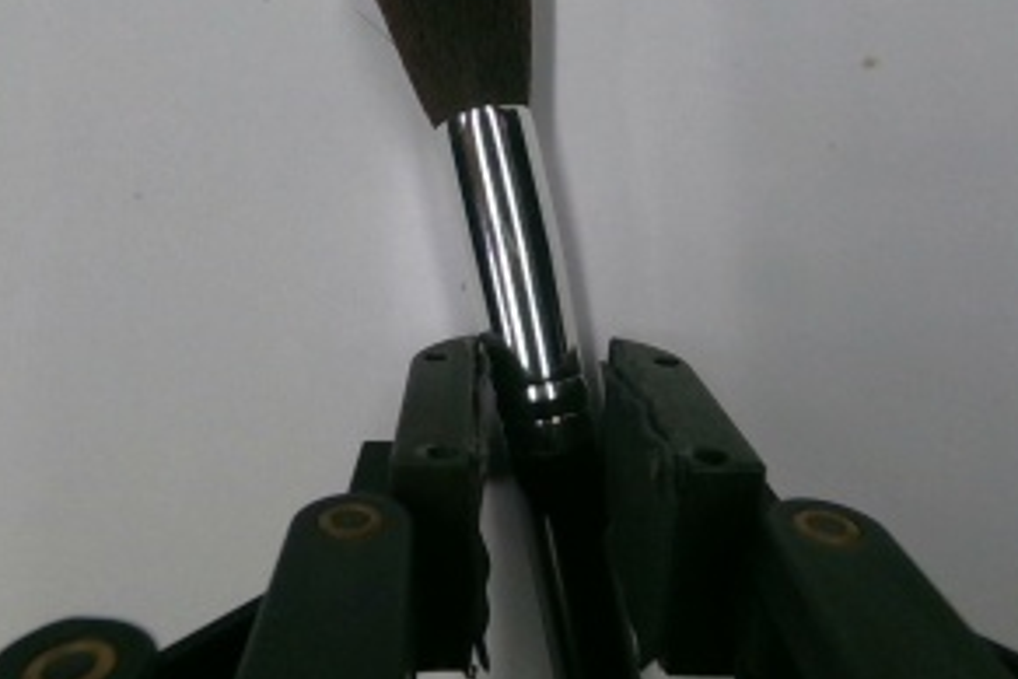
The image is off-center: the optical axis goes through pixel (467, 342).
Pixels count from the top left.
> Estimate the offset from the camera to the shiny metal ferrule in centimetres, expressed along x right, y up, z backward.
(0.3, 2.5, -9.2)
